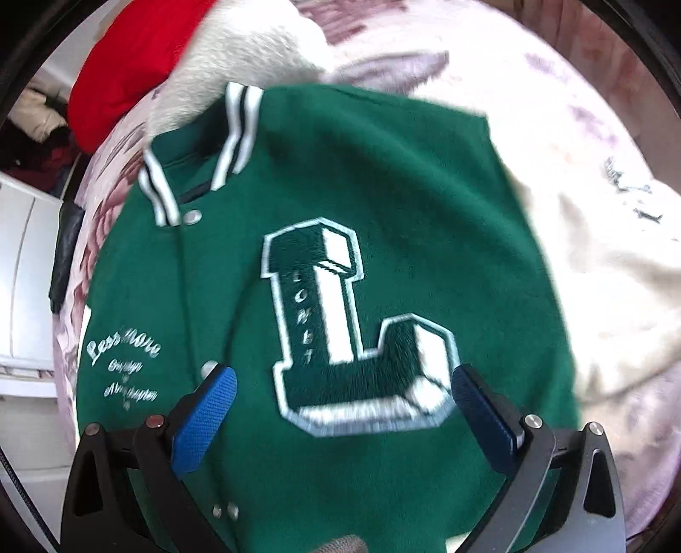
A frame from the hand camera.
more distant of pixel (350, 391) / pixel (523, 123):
Pixel (523, 123)
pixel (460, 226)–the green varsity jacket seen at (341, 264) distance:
9.9 centimeters
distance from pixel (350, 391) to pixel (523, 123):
36.6 centimeters
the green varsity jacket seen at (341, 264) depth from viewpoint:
20.0 centimeters
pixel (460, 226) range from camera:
18.7 centimeters
